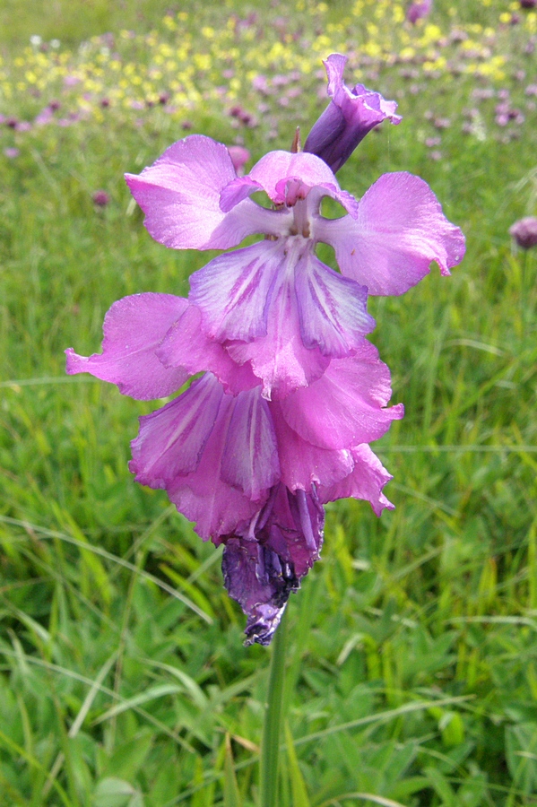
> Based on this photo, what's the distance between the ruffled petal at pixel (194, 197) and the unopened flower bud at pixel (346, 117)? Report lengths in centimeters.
3.1 centimeters
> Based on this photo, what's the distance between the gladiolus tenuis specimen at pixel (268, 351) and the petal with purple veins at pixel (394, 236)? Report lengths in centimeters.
3.0 centimeters
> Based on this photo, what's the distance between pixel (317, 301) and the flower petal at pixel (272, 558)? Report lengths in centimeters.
5.0 centimeters
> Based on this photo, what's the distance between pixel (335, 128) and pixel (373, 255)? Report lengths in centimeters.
2.5 centimeters
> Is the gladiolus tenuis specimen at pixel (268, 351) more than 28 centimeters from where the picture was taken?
no
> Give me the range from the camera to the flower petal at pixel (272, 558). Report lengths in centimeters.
17.6 centimeters
